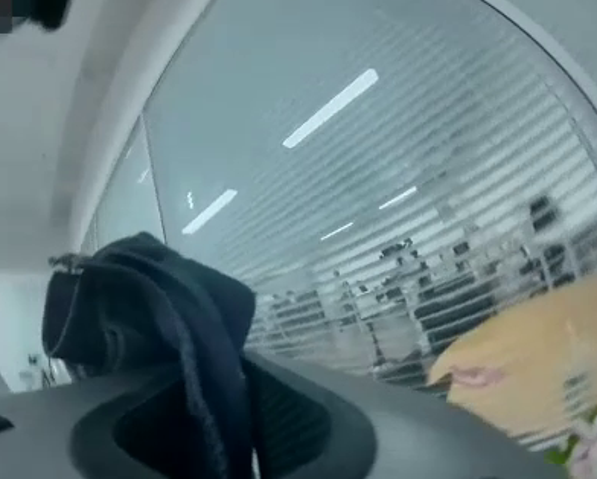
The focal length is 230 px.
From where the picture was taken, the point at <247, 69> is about 0.55 m away.
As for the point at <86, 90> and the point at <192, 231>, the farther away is the point at <86, 90>.
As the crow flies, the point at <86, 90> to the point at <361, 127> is 2.25 m.
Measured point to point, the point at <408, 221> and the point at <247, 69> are 0.56 m apart.
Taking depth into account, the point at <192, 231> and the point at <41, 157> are 2.42 m apart.
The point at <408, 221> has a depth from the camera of 0.38 m.
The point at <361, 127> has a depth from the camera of 0.41 m.
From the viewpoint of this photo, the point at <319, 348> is 0.46 m away.
